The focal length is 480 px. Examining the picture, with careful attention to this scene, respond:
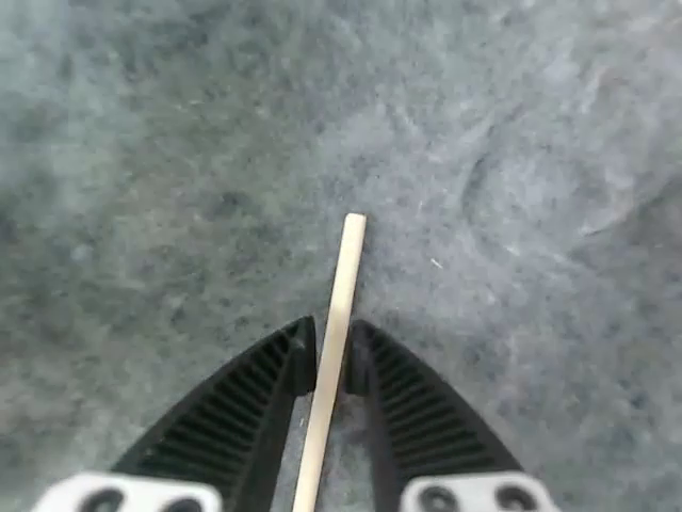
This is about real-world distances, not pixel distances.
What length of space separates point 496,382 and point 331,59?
10.5 centimetres

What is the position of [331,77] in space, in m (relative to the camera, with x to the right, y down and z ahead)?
(-0.006, -0.053, 0.142)

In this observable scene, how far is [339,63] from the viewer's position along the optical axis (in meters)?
0.142

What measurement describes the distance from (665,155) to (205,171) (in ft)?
0.430

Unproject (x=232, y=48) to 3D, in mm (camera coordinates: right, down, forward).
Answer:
(-35, -62, 143)

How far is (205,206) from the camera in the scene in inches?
5.53

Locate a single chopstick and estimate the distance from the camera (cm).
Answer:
(343, 280), 13.4 cm

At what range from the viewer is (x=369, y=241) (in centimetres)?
13.8

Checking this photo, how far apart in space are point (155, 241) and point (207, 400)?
0.209 ft

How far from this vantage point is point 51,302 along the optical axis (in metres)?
0.141

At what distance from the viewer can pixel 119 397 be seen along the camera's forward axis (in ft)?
0.458

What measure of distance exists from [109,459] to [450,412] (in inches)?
4.10

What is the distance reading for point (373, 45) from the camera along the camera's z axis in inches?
5.60

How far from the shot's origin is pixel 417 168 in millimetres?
138

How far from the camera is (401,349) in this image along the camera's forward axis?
0.113 meters
